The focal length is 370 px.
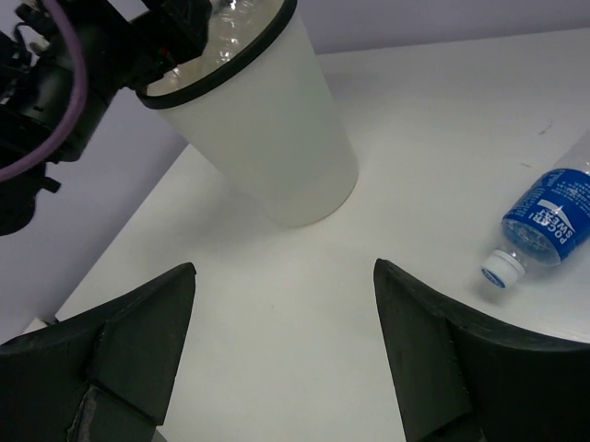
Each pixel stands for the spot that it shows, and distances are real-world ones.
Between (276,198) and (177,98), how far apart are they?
17.1 cm

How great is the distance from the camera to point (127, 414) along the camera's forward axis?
91 millimetres

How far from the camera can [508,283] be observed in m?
0.312

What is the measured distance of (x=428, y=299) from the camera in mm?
99

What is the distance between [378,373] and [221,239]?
0.316 metres

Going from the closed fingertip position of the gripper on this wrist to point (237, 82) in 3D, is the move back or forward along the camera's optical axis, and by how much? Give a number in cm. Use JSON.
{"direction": "forward", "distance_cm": 17.2}

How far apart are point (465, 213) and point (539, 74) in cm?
23.3

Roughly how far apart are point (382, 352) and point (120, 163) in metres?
0.632

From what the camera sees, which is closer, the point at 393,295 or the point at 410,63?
the point at 393,295

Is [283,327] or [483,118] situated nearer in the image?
[283,327]

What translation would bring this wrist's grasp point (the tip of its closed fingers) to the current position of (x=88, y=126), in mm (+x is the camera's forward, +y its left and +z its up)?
(126, 153, 93)

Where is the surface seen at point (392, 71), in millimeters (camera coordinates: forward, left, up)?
(616, -162, 259)

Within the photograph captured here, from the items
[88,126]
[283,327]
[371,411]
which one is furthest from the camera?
[283,327]

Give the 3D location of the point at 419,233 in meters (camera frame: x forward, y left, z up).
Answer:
(0.417, -0.141, -0.011)

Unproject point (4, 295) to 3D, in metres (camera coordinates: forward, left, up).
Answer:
(0.638, 0.518, -0.126)

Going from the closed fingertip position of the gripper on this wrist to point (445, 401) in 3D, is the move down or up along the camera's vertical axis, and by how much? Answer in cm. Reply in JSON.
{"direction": "down", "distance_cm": 2.0}

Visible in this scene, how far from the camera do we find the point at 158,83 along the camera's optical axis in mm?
375

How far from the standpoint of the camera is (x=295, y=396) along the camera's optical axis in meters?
0.375

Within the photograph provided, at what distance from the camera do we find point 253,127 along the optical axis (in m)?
0.362

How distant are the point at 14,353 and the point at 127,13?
795 mm

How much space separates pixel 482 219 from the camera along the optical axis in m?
0.392

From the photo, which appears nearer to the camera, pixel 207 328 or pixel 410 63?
pixel 207 328

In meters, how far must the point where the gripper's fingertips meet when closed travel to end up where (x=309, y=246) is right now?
0.333

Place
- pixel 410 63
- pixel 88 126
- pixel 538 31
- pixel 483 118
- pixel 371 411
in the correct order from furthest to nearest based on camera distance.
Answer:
pixel 410 63, pixel 538 31, pixel 483 118, pixel 371 411, pixel 88 126

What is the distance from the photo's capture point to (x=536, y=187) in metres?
0.326

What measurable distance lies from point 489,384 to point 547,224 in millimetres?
297

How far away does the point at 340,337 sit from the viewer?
1.280 ft
